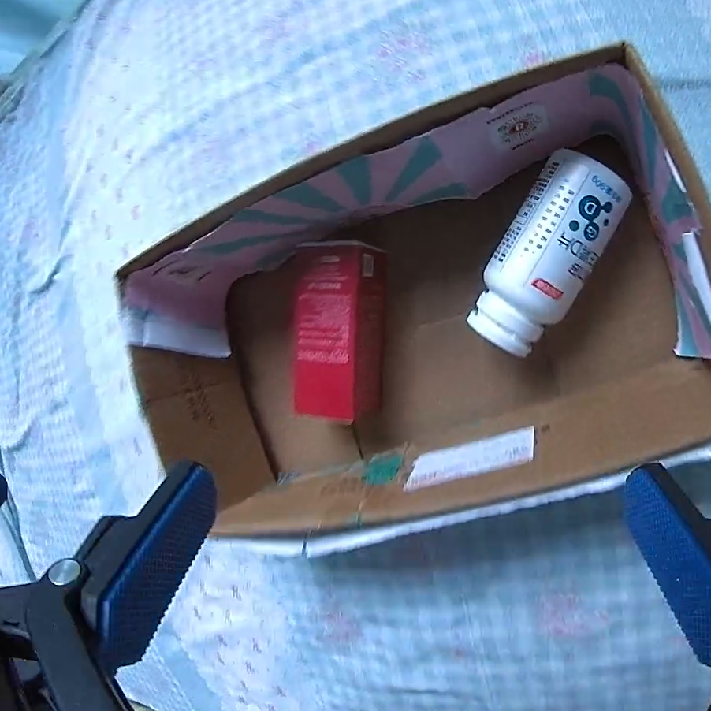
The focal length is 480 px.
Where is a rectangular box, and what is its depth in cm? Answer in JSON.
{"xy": [338, 298], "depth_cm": 27.6}
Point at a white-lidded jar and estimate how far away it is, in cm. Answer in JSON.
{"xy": [553, 244], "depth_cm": 22.6}
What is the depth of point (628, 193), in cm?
22.3
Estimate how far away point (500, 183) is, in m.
0.28
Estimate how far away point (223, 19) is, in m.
0.35
